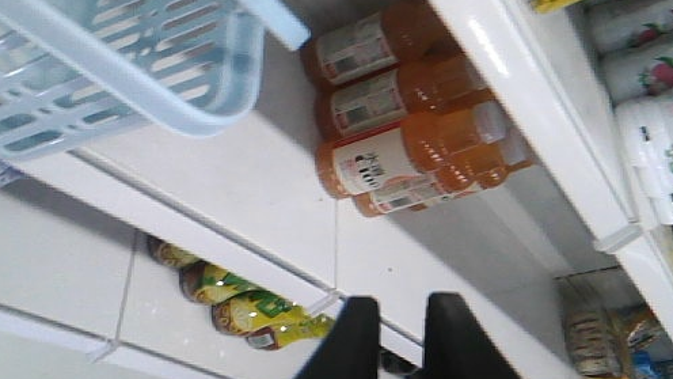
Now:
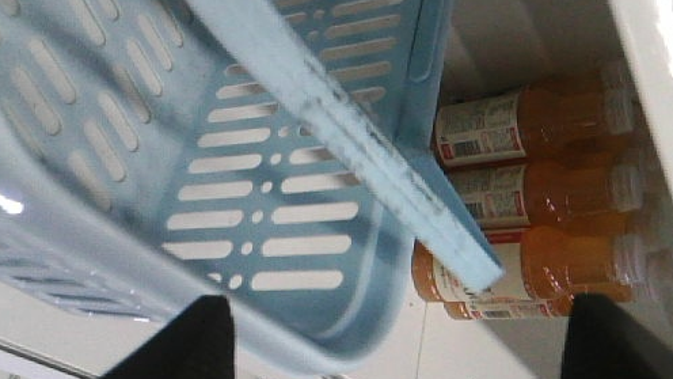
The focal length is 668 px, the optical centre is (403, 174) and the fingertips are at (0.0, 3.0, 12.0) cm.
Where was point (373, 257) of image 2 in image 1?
[232, 71]
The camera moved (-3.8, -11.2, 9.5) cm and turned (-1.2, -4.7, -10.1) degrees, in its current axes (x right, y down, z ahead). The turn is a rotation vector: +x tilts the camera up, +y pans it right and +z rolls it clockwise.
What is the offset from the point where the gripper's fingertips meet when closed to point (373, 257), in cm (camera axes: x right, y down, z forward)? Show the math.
Same point in image 1: (232, 71)
Lens distortion: small
Corrected for the turn = (232, 71) rotated by (1.2, 4.7, 10.1) degrees = (310, 35)
Shift in y = 35 - 257 = -222 px
Pixels from centre = 35 - 174 = -139 px
Depth = (focal length * move down - pixels from centre * move ahead) / shift = (668 * (-11.2) - (-139) * 9.5) / (-222) = (-7481.6 - (-1320.5)) / (-222) = -6161.1 / (-222) = 27.8 cm
Right of the camera = (x - centre x) * depth / focal length = (373 - 403) * 27.8 / 668 = -1.2 cm
Down from the camera = (y - centre y) * depth / focal length = (257 - 174) * 27.8 / 668 = 3.5 cm
Offset = (right, down, depth) - fingertips = (-1.2, 3.5, 27.8) - (0.0, 3.0, 12.0) = (-1.2, 0.5, 15.8) cm
Between the fingers? no
